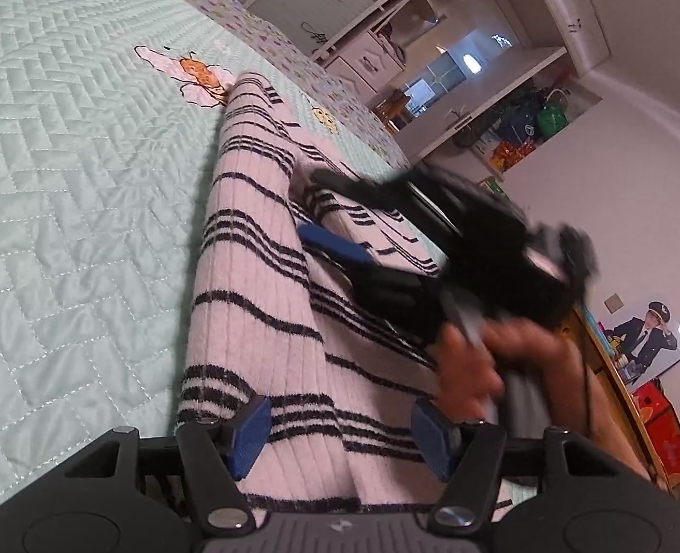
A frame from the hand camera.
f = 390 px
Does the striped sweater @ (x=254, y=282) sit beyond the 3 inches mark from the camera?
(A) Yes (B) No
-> A
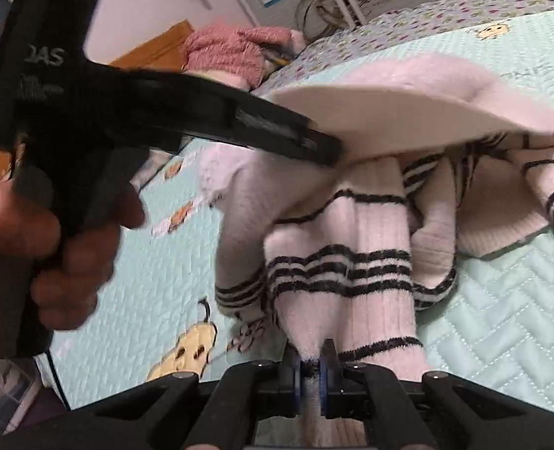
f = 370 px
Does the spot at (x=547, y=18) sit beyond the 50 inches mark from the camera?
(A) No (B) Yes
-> A
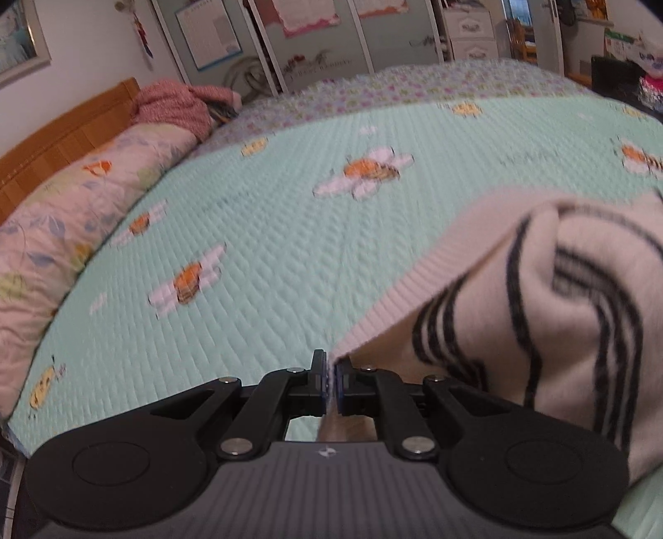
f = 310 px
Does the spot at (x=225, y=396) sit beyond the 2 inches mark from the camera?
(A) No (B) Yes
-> B
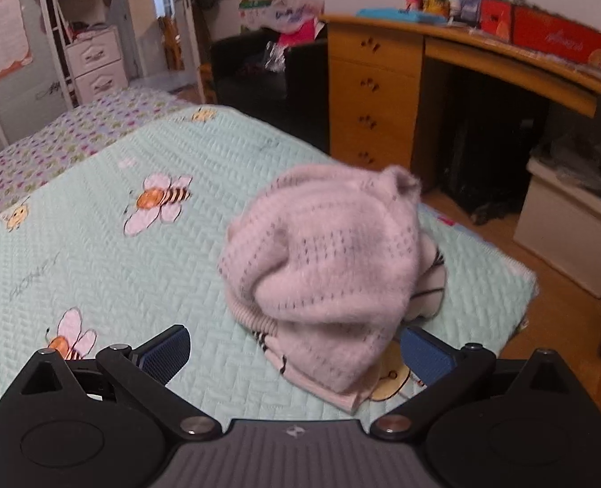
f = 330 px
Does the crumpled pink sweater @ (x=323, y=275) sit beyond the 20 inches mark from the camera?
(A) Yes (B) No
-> B
